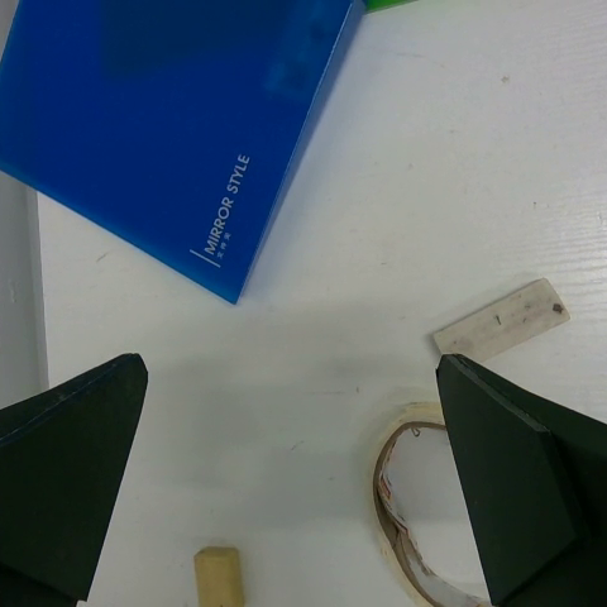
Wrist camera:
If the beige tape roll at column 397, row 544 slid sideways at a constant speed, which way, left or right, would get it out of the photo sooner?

Right

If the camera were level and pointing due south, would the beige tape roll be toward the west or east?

West

